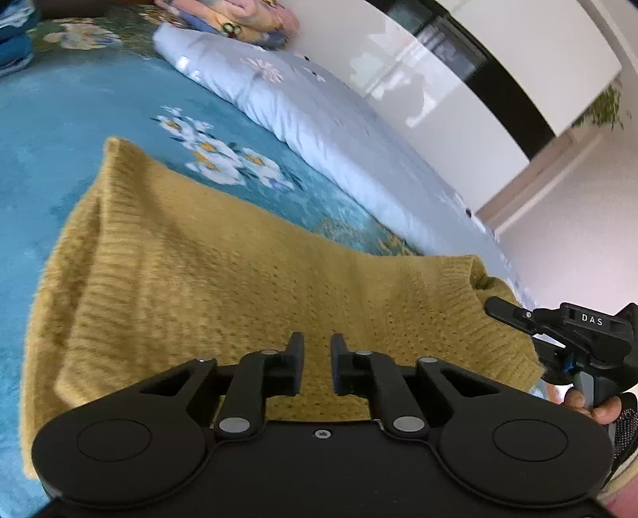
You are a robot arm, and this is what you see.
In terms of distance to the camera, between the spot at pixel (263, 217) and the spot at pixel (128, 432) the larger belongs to the spot at pixel (263, 217).
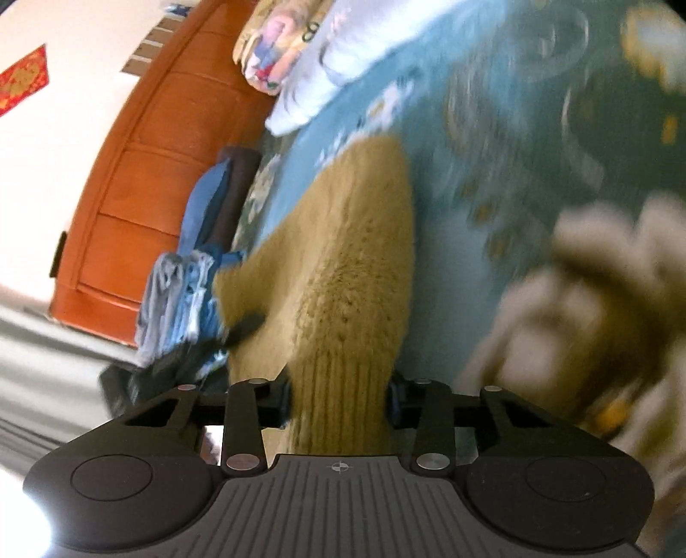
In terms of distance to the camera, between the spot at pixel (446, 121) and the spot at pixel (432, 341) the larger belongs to the spot at pixel (446, 121).
